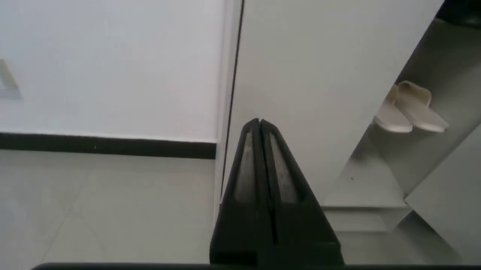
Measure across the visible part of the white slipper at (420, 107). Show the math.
Real size ≈ 13.7 cm
Endpoints: (399, 84), (443, 131)
Size in pixels = sqrt((443 - 399)^2 + (131 - 84)^2) = 64 px
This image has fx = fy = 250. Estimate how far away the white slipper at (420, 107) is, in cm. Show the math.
Depth = focal length * real size / size in pixels = 250 * 13.7 / 64 = 53.5 cm
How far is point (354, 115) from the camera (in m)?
0.391
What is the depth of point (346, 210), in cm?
70.0
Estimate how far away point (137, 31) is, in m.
0.548
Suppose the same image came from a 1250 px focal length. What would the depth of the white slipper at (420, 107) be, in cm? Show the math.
Depth = focal length * real size / size in pixels = 1250 * 13.7 / 64 = 267.6 cm
